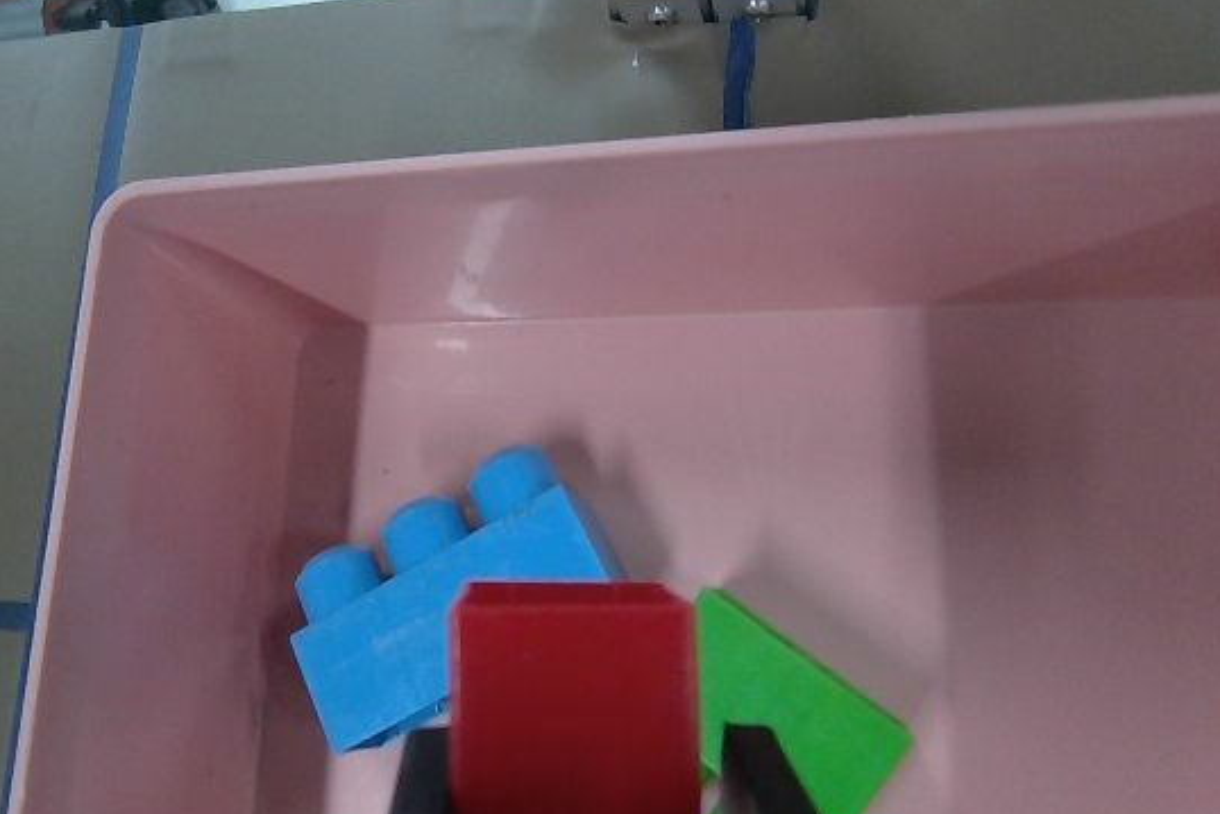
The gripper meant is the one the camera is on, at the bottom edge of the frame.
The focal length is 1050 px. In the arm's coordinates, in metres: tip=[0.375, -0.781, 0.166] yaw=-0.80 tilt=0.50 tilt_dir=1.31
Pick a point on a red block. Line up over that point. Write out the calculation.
Red block: pixel (574, 674)
Going straight down, the gripper lands at: (587, 787)
Error right in the image ~ 0.004 m
Error up in the image ~ 0.016 m
Image right, in the arm's axes = (cos(yaw), sin(yaw)) = (cos(-0.80), sin(-0.80)) = (0.697, -0.717)
Image up, in the arm's axes = (-sin(yaw), cos(yaw)) = (0.717, 0.697)
Move = error right * image right + error up * image up = 0.004 * (0.697, -0.717) + 0.016 * (0.717, 0.697) = (0.014, 0.008) m
Target = tip + move = (0.375, -0.781) + (0.014, 0.008) = (0.389, -0.773) m
Length of the move = sqrt(0.014**2 + 0.008**2) = 0.016 m
Lined up before moving (within 0.02 m)? 0.016 < 0.02, so yes
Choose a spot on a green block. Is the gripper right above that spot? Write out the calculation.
Green block: pixel (846, 742)
Going straight down, the gripper lands at: (587, 787)
Error right in the image ~ 0.039 m
Error up in the image ~ 0.006 m
Image right, in the arm's axes = (cos(yaw), sin(yaw)) = (cos(-0.80), sin(-0.80)) = (0.697, -0.717)
Image up, in the arm's axes = (-sin(yaw), cos(yaw)) = (0.717, 0.697)
Move = error right * image right + error up * image up = 0.039 * (0.697, -0.717) + 0.006 * (0.717, 0.697) = (0.031, -0.024) m
Target = tip + move = (0.375, -0.781) + (0.031, -0.024) = (0.406, -0.805) m
Length of the move = sqrt(0.031**2 + (-0.024)**2) = 0.039 m
Lined up (within 0.02 m)? 0.039 >= 0.02, so no
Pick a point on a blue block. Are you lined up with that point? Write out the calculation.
Blue block: pixel (373, 651)
Going straight down, the gripper lands at: (587, 787)
Error right in the image ~ -0.089 m
Error up in the image ~ 0.033 m
Image right, in the arm's axes = (cos(yaw), sin(yaw)) = (cos(-0.80), sin(-0.80)) = (0.697, -0.717)
Image up, in the arm's axes = (-sin(yaw), cos(yaw)) = (0.717, 0.697)
Move = error right * image right + error up * image up = -0.089 * (0.697, -0.717) + 0.033 * (0.717, 0.697) = (-0.038, 0.087) m
Target = tip + move = (0.375, -0.781) + (-0.038, 0.087) = (0.337, -0.694) m
Length of the move = sqrt((-0.038)**2 + 0.087**2) = 0.095 m
Lined up (within 0.02 m)? 0.095 >= 0.02, so no
